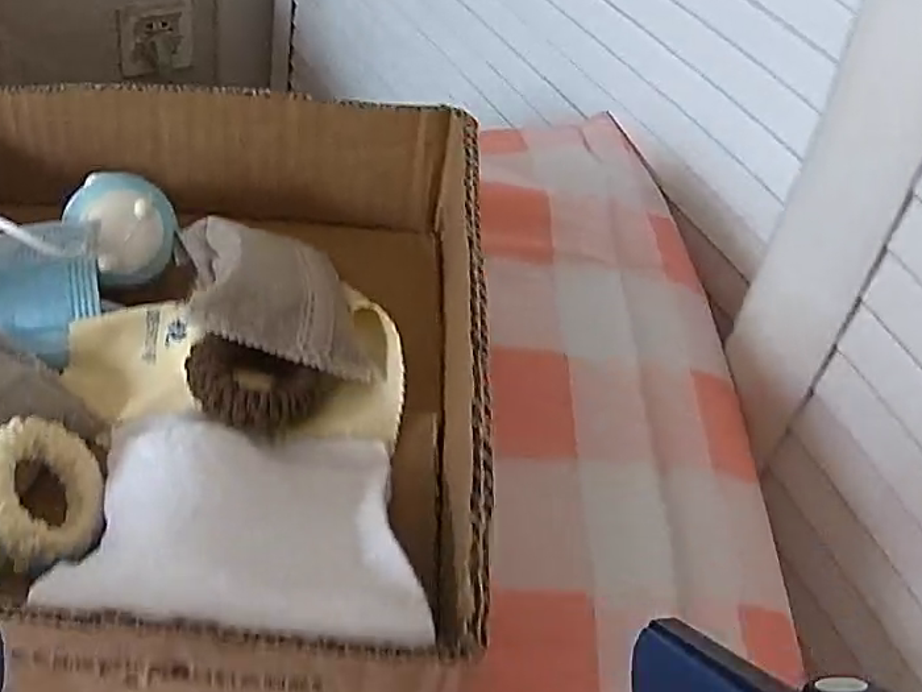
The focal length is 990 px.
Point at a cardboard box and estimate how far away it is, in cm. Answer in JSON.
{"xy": [379, 189], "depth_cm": 41.3}
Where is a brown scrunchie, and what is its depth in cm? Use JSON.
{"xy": [240, 385], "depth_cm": 31.6}
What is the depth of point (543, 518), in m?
0.33
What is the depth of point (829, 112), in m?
0.33
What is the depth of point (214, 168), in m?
0.41
